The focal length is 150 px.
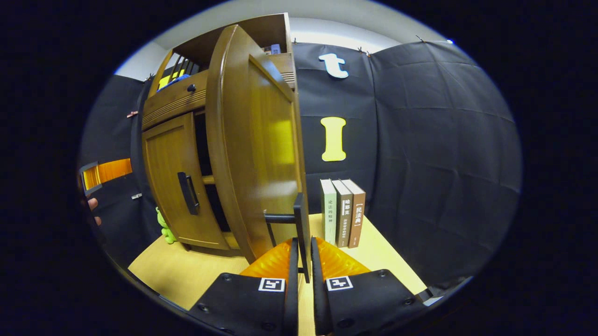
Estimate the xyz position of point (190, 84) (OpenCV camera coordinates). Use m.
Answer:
(-0.321, -0.292, 0.277)

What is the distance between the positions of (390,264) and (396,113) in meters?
0.980

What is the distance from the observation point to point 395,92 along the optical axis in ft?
2.446

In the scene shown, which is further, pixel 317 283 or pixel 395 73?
pixel 395 73

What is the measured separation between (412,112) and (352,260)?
39.61 inches

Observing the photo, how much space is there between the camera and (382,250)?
44.6 centimetres

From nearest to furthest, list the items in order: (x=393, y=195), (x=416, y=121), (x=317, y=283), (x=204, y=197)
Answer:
(x=317, y=283)
(x=204, y=197)
(x=416, y=121)
(x=393, y=195)

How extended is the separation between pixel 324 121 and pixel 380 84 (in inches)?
23.92

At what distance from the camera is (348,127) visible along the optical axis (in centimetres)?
94.9

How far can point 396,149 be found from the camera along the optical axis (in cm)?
83.9

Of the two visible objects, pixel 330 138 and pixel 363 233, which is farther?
pixel 330 138

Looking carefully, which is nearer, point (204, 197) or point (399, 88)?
point (204, 197)

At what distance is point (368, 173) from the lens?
1057 mm

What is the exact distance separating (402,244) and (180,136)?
1.356 metres

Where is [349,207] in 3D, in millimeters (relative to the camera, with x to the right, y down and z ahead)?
(164, 135, 469)

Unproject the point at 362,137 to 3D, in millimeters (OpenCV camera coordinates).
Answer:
(444, -278, 980)

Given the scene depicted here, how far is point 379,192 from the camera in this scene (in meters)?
1.032

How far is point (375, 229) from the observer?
23.57 inches

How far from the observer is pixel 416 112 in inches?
25.08

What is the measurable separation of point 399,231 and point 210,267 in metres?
1.144

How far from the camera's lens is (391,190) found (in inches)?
36.10

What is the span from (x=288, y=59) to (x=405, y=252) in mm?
1339

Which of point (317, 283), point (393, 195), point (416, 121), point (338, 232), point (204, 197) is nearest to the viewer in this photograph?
point (317, 283)
